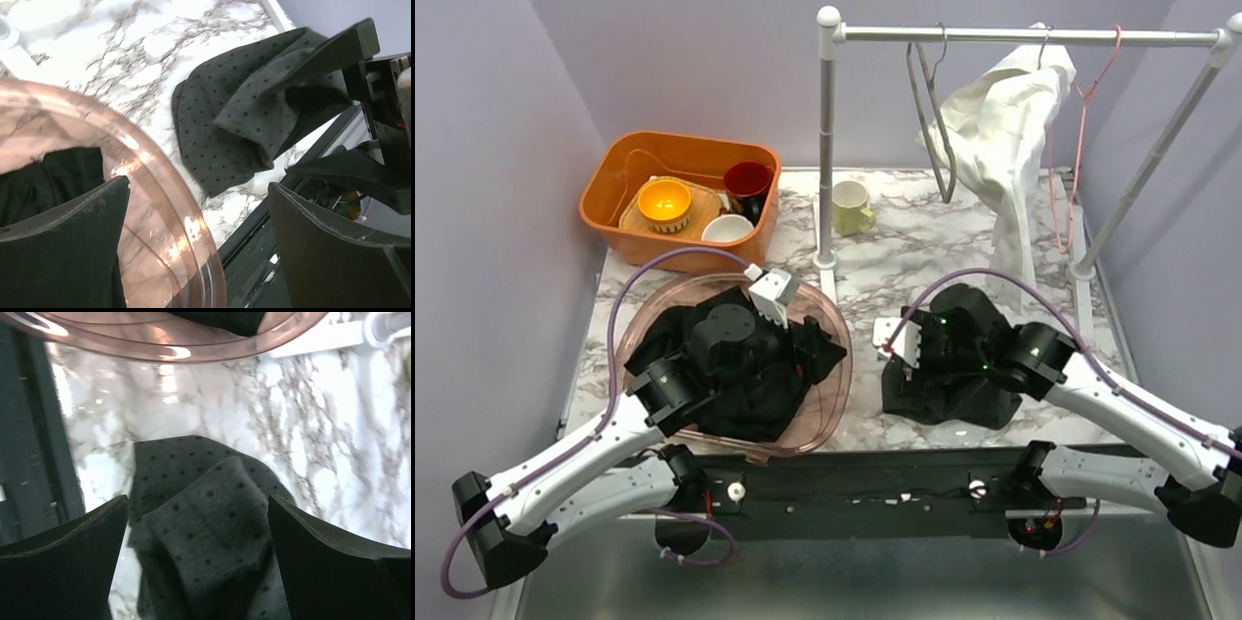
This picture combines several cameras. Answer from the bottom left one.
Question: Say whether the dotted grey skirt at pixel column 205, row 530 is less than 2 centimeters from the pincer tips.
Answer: No

